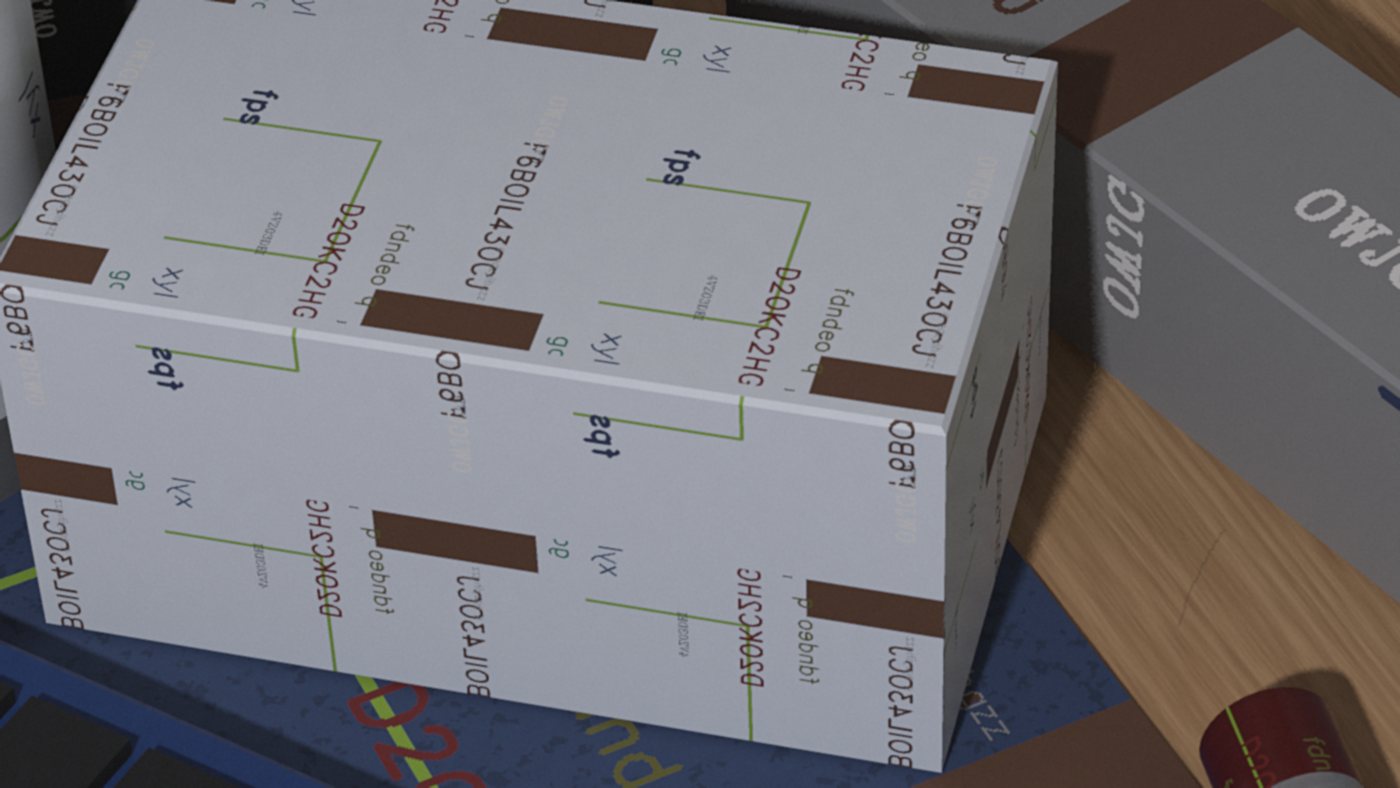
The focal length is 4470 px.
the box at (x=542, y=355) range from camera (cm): 56.6
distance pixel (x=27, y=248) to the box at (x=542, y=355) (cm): 7.2
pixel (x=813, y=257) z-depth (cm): 57.8
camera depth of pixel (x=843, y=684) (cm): 59.1
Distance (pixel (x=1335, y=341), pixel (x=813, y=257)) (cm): 7.7
